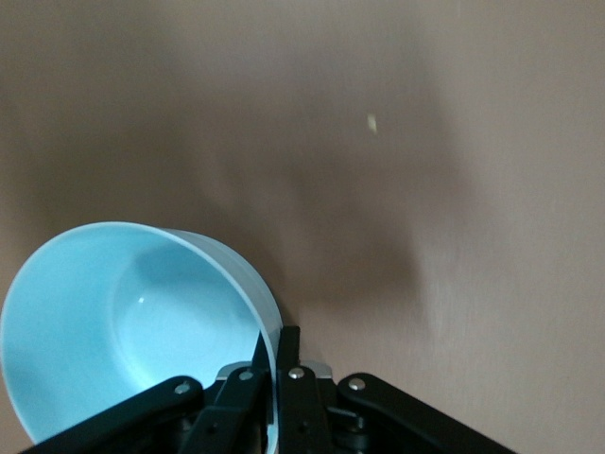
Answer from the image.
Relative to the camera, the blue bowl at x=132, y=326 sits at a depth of 18 centimetres.
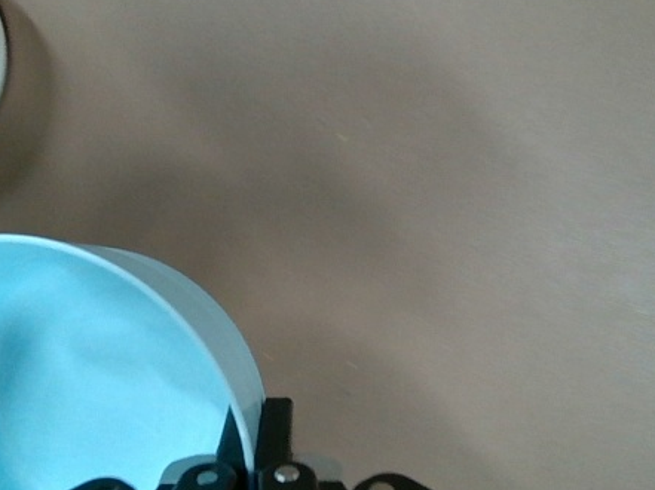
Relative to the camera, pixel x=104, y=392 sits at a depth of 19 centimetres.
